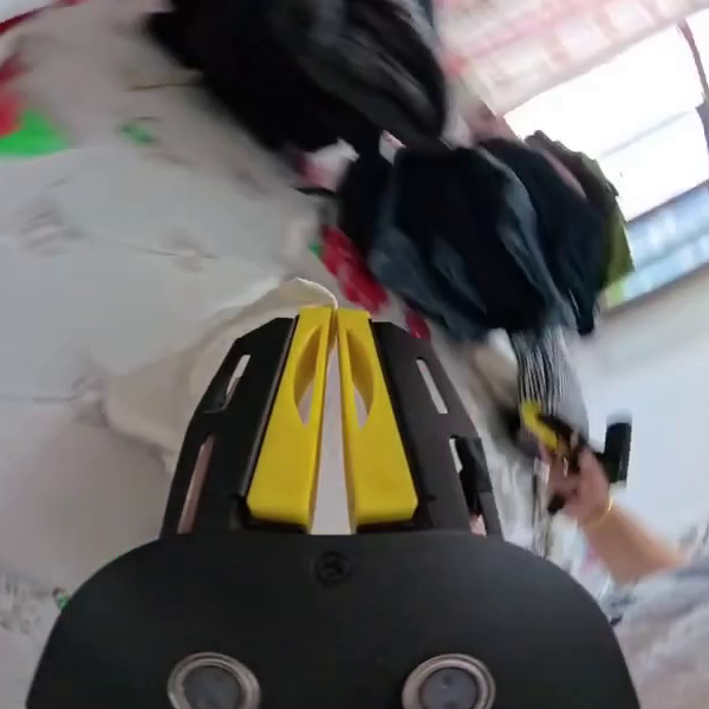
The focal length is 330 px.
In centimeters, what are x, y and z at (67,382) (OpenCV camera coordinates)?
(-16.9, 2.2, 15.5)

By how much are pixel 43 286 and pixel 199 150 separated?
8.94 inches

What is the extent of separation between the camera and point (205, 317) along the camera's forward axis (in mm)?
248

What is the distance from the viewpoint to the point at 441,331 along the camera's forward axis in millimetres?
617

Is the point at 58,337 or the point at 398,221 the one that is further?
the point at 398,221

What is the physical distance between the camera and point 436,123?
14.91 inches

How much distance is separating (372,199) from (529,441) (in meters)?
0.601

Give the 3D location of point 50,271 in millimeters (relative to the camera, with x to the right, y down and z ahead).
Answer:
(-197, -47, 156)

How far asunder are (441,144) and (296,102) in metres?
0.219

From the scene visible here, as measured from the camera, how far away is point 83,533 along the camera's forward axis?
13.4cm

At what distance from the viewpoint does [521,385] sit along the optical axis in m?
0.646

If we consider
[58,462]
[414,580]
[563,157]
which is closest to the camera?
[414,580]

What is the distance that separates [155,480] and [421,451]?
0.600 feet

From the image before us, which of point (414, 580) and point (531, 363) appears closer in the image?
point (414, 580)

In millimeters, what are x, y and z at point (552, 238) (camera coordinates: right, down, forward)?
(251, -139, 362)

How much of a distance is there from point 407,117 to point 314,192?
0.167 metres

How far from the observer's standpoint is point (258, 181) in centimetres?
35.3

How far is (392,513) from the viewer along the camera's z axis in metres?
0.066

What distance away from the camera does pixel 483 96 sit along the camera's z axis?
3.895ft

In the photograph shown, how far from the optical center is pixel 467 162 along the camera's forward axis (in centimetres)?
41.9

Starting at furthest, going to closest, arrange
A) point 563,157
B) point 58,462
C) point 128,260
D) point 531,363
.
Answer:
point 531,363
point 563,157
point 128,260
point 58,462

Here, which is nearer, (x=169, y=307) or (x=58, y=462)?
(x=58, y=462)

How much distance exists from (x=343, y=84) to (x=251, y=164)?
0.483ft
